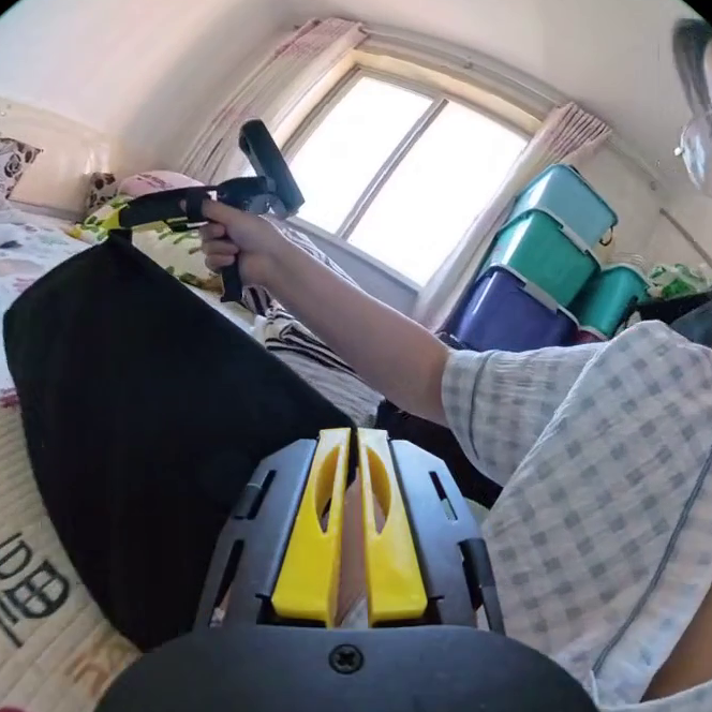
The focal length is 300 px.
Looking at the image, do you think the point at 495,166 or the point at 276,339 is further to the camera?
the point at 495,166

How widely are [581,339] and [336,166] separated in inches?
76.08

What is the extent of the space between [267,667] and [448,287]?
1608 millimetres

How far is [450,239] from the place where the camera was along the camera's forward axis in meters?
1.86

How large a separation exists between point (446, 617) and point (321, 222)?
2241 mm

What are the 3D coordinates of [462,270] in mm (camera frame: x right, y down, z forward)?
(545, -457, 1501)

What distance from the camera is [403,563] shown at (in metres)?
0.06

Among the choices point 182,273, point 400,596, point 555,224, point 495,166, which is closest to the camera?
point 400,596

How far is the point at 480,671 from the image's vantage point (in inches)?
1.19

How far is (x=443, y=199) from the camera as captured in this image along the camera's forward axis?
1.87 metres

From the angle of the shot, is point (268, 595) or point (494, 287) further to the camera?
point (494, 287)

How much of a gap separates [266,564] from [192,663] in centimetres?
3.0

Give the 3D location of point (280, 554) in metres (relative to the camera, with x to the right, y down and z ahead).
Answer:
(-0.019, 0.048, 0.062)

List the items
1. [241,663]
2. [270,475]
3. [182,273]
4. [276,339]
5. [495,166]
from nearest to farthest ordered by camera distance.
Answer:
1. [241,663]
2. [270,475]
3. [276,339]
4. [182,273]
5. [495,166]

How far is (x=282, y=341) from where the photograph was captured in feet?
1.81

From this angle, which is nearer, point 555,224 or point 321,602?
point 321,602

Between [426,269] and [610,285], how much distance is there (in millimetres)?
1119

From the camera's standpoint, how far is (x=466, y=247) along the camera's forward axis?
151.2 cm

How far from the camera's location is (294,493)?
81 millimetres

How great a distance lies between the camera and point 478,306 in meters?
1.14

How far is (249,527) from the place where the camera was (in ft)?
0.23

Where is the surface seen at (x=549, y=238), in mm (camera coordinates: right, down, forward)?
(755, -502, 1029)

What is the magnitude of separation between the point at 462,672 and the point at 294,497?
2.51 inches
